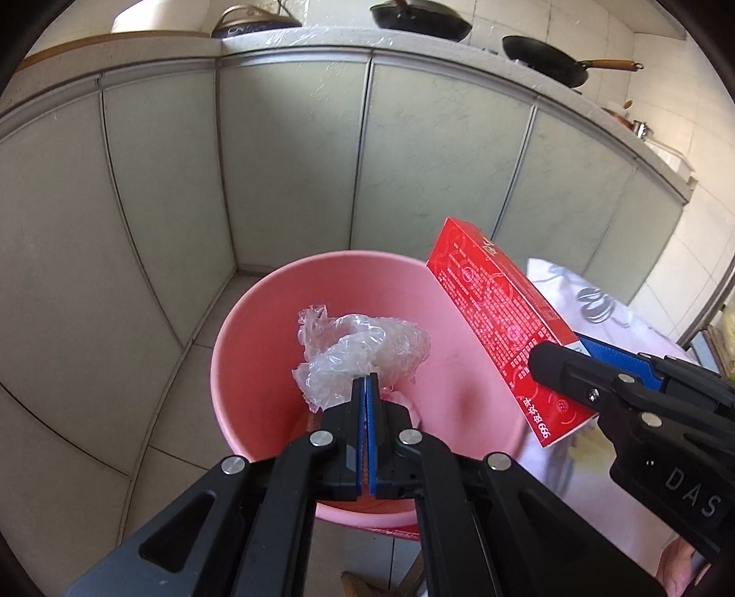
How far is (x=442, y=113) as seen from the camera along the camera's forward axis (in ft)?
1.694

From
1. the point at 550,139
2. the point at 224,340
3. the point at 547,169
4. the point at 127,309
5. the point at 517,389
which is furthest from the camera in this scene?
the point at 547,169

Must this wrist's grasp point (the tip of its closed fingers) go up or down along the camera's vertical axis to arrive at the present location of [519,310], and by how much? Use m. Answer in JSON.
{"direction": "up", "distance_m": 0.035}

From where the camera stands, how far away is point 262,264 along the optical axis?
2.876 feet

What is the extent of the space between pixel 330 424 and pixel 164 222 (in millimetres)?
609

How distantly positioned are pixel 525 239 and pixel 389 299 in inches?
25.68

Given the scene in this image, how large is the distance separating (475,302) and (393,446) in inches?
3.76

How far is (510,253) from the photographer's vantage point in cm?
76.1

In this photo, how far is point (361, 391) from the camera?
110 millimetres

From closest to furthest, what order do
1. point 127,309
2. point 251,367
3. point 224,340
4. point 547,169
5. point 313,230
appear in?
1. point 224,340
2. point 251,367
3. point 127,309
4. point 547,169
5. point 313,230

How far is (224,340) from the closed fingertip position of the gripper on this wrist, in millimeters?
105

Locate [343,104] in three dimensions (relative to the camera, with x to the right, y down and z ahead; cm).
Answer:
(-5.1, -47.2, 52.3)

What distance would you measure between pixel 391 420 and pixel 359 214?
0.705m

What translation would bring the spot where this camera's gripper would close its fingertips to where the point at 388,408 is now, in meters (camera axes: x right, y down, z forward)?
(0.009, 0.001, -0.030)

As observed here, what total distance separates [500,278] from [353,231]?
2.235 ft

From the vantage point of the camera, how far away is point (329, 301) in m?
0.276

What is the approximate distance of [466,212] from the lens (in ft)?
2.270

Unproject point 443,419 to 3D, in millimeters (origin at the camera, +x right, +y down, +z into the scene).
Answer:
(83, 116, 279)

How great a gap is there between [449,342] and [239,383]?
0.195m

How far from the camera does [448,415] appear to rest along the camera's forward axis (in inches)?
10.73

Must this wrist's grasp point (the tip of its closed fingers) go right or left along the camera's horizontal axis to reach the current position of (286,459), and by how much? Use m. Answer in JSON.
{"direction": "left", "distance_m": 0.021}

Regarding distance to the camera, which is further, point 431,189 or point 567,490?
point 431,189

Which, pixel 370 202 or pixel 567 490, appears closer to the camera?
pixel 567 490

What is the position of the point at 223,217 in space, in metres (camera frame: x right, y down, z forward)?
(-0.419, -0.275, 0.728)

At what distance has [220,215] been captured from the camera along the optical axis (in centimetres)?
70.7

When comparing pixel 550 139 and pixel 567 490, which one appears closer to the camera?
pixel 567 490

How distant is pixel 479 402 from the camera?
223 mm
